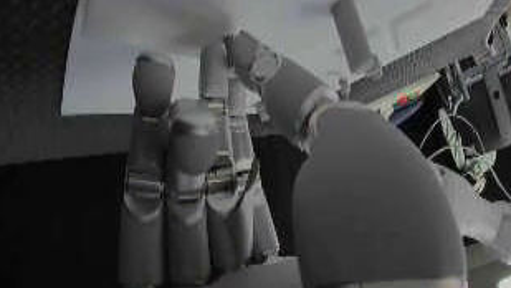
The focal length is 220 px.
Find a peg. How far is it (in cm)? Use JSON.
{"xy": [351, 35], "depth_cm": 12.2}
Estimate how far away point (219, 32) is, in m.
0.119
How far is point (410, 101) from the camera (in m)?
1.555
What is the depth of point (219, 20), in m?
0.110
